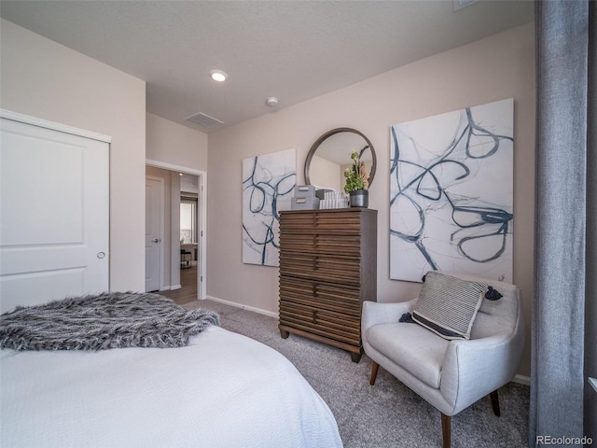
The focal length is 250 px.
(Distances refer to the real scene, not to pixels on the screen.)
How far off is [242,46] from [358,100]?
124cm

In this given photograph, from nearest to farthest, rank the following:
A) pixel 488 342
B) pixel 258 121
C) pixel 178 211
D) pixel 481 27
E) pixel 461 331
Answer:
pixel 488 342
pixel 461 331
pixel 481 27
pixel 258 121
pixel 178 211

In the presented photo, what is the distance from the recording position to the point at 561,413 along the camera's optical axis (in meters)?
1.17

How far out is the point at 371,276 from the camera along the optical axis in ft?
7.63

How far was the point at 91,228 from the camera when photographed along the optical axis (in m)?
2.28

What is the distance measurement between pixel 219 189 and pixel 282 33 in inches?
95.9

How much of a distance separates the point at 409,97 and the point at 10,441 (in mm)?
2939

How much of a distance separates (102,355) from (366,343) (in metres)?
1.57

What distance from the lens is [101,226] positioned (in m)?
2.34

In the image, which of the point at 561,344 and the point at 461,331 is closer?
the point at 561,344

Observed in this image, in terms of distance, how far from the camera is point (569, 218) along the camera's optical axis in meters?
1.16

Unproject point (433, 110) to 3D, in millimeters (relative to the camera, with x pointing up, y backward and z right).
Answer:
(1015, -2221, 1207)

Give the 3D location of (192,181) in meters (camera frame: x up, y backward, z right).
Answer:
(1.26, -7.36, -3.14)

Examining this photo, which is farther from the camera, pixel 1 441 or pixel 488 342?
pixel 488 342

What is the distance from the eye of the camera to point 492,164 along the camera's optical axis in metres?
1.95

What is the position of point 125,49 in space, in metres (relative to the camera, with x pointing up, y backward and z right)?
(1.52, -2.17, -1.51)

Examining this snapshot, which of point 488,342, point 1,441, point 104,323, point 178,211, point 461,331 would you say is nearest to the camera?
point 1,441

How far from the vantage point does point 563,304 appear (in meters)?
1.16

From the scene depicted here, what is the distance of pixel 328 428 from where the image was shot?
874 mm

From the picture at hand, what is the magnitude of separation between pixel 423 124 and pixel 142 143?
9.19 feet

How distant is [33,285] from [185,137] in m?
2.55

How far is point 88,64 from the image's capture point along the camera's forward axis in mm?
2268

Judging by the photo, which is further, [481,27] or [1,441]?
[481,27]
